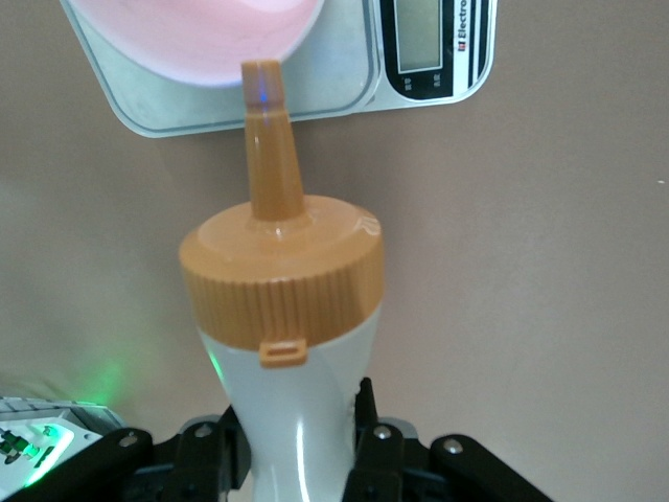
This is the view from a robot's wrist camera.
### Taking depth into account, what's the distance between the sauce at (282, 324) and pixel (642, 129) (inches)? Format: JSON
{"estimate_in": 9.4}

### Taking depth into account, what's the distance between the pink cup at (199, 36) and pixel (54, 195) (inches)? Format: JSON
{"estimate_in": 9.4}

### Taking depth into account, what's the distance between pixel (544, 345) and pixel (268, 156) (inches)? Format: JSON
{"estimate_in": 12.6}

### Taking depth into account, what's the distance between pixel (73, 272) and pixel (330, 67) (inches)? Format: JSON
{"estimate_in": 12.2}

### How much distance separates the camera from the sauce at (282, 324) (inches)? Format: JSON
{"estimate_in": 3.5}

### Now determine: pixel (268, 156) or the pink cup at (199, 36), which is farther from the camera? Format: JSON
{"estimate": "pink cup at (199, 36)"}

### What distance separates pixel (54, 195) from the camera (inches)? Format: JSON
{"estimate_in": 12.2}

